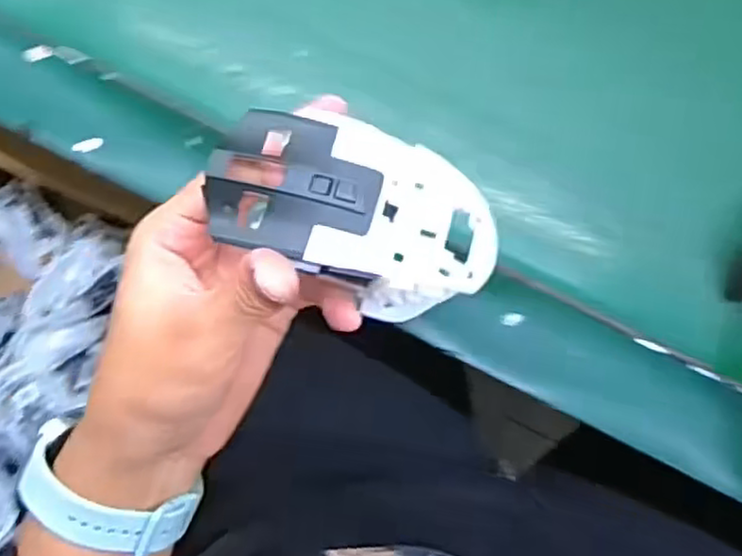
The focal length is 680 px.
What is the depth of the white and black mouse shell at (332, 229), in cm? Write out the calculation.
Edge pixels: (221, 144), (489, 281)
Real size: about 11.5 cm
Apparent size = sqrt((489 - 221)^2 + (281 - 144)^2) = 301 px
Depth = focal length * real size / apparent size = 680 * 11.5 / 301 = 26.0 cm
